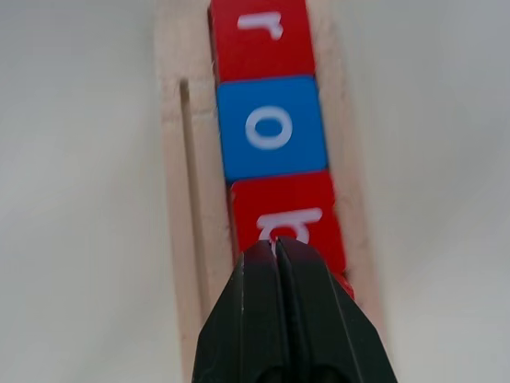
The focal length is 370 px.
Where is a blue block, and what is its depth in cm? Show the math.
Pixel: (271, 121)
Edge pixels: (220, 133), (322, 120)
Span in the image = √((322 − 220)² + (133 − 120)²) = 103 px
True span ≈ 3.1 cm
Depth = focal length × true span ÷ span in the image = 370 × 3.1 ÷ 103 = 11.1 cm
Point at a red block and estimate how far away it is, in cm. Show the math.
Pixel: (293, 204)
Edge pixels: (235, 233), (337, 221)
Span in the image = √((337 − 235)² + (233 − 221)²) = 103 px
True span ≈ 3.0 cm
Depth = focal length × true span ÷ span in the image = 370 × 3.0 ÷ 103 = 10.8 cm
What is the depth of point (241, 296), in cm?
6.7
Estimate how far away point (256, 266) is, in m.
0.077
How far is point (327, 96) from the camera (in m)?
0.117
